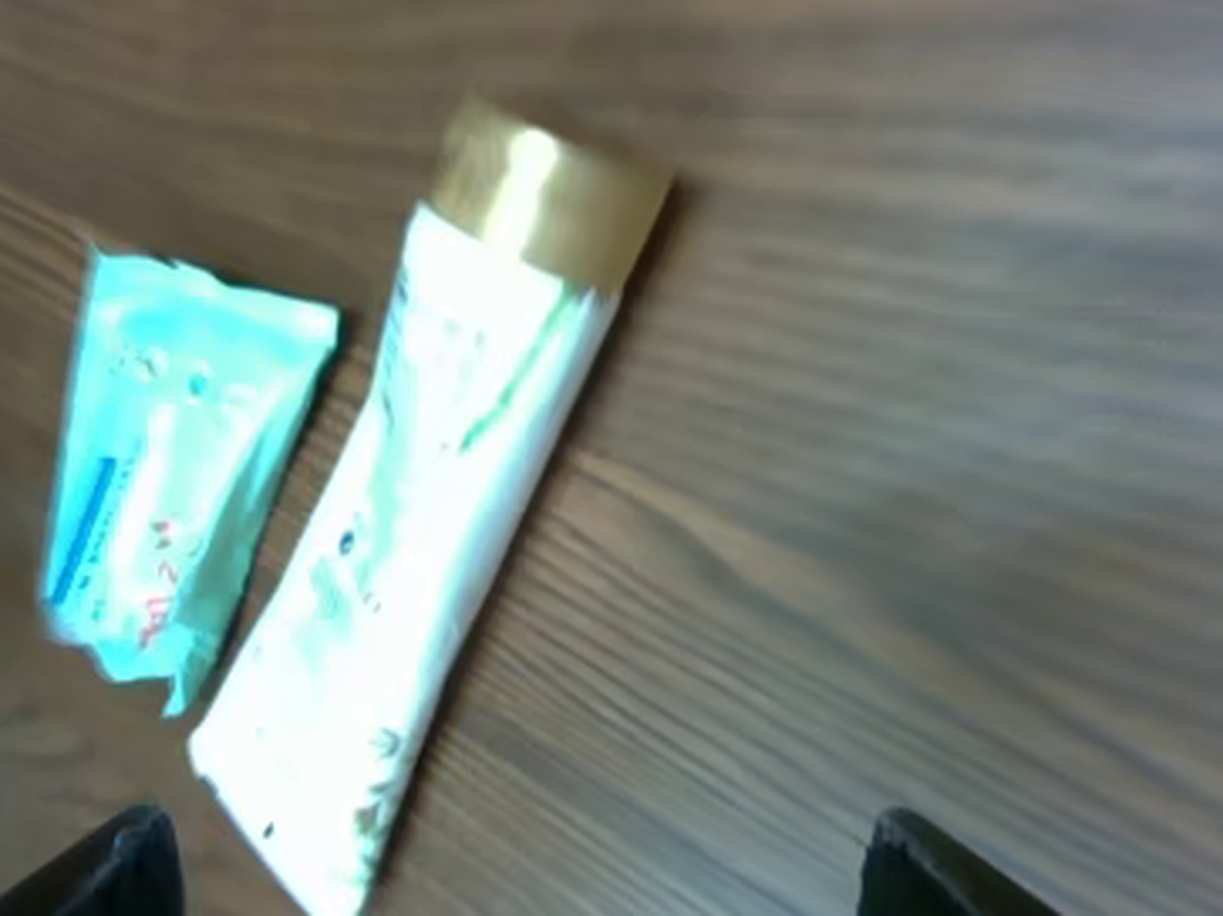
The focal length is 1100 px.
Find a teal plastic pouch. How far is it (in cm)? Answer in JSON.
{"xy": [200, 351], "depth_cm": 29.4}
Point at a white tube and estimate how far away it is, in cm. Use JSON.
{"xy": [530, 230], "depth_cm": 21.8}
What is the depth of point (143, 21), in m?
0.331
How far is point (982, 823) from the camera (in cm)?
22.0
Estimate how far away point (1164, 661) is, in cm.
20.2
